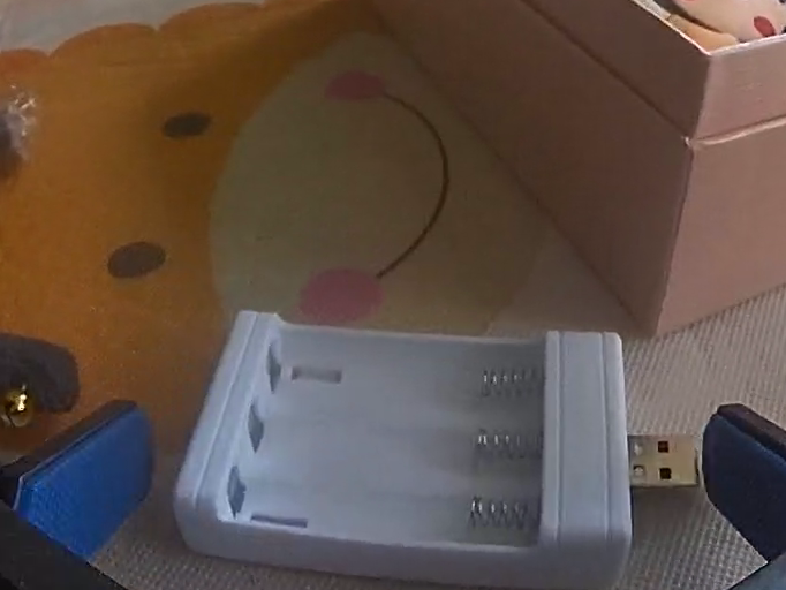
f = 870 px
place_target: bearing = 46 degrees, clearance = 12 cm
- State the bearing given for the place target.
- 46 degrees
- What's the end-to-end length of the white battery charger located at [412, 456]? Give it in mm. A rough figure will do. Tell me briefly.
- That's around 76 mm.
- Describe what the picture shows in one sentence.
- An empty white battery charger with a USB plug lies between two blue gripper fingers on a pale textured surface, near a pink box and an orange item with a cartoon face.
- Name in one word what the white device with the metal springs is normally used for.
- Charging
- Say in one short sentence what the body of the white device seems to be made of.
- It seems to be made of plastic.
